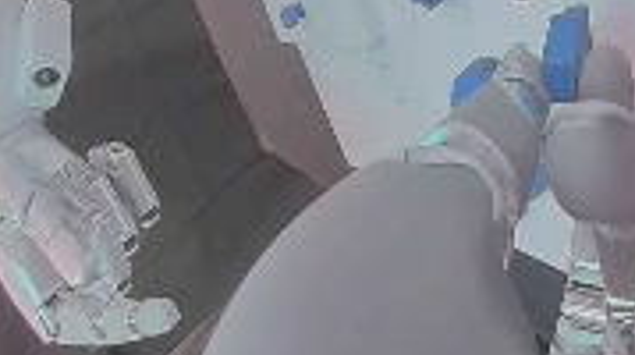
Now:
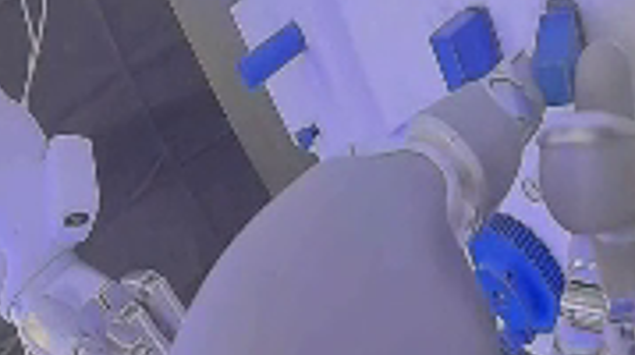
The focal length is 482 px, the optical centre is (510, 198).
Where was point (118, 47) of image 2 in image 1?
out of view
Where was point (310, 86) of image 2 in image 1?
out of view
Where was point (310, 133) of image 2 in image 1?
[295, 14]
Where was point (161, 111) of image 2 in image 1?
[153, 56]
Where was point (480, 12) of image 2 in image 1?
out of view
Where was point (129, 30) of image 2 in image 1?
out of view
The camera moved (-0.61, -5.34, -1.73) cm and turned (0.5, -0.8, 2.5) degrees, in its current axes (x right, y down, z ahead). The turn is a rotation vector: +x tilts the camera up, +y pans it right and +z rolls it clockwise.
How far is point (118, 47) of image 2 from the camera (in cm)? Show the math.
Same point in image 1: out of view, so can't triangulate
Depth ≈ 79.5 cm
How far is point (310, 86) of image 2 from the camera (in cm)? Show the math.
Same point in image 1: out of view, so can't triangulate
Depth ≈ 27.3 cm
